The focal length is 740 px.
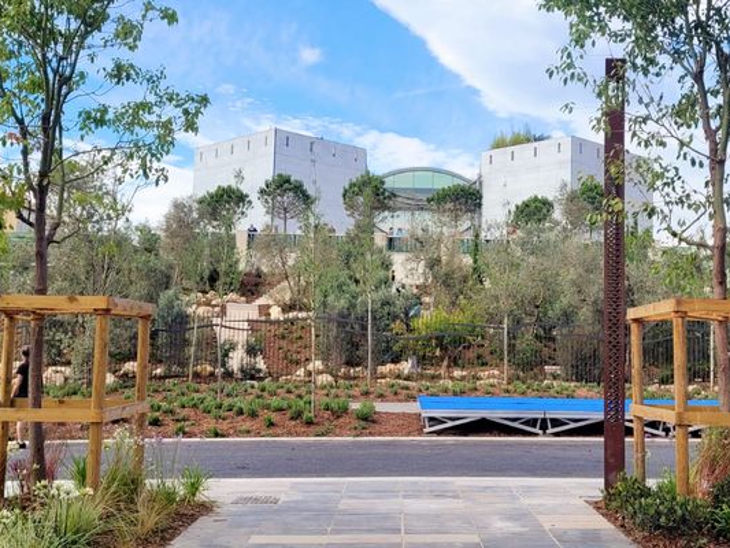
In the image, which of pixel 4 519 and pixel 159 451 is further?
pixel 159 451

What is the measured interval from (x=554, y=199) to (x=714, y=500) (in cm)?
3501

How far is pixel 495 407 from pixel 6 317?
30.5 feet

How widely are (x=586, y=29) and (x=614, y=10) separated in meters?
0.30

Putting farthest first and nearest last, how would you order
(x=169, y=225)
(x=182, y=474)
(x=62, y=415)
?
1. (x=169, y=225)
2. (x=182, y=474)
3. (x=62, y=415)

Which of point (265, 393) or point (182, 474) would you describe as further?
point (265, 393)

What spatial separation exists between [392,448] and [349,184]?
3430cm

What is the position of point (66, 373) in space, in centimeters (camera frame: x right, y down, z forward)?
(-802, 267, 2005)

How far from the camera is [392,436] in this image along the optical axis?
526 inches

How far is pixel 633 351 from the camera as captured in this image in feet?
23.9

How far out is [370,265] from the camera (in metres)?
24.8

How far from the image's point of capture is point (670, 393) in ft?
58.7

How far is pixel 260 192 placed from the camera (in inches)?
1745

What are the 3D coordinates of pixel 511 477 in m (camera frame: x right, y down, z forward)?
(1.89, 2.62, 9.50)

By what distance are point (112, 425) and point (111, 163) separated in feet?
22.6

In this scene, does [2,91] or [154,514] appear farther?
[2,91]

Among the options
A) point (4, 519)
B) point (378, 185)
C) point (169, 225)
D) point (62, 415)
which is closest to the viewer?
point (4, 519)

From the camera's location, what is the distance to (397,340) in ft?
74.6

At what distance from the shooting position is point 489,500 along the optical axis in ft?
25.0

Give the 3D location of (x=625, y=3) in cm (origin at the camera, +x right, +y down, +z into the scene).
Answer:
(239, -249, 674)

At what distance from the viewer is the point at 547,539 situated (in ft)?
19.4

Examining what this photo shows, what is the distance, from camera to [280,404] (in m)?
14.9

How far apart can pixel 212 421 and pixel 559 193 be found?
99.2 feet
